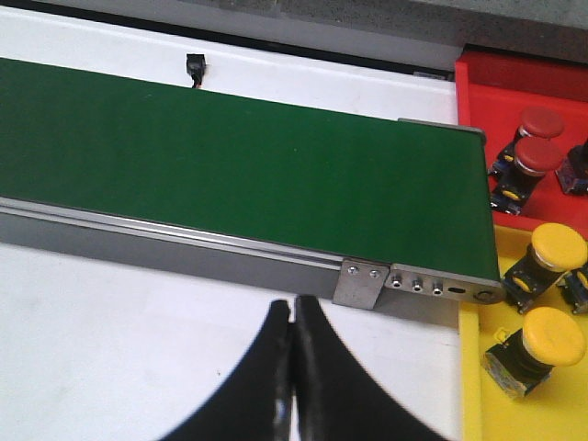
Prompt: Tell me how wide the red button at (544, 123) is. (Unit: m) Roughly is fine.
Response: 0.03m

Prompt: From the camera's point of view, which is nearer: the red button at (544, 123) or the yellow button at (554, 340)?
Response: The yellow button

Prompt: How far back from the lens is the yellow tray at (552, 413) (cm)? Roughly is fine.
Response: 33cm

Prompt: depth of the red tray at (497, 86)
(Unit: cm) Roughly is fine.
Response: 54cm

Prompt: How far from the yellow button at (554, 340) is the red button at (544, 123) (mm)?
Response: 207mm

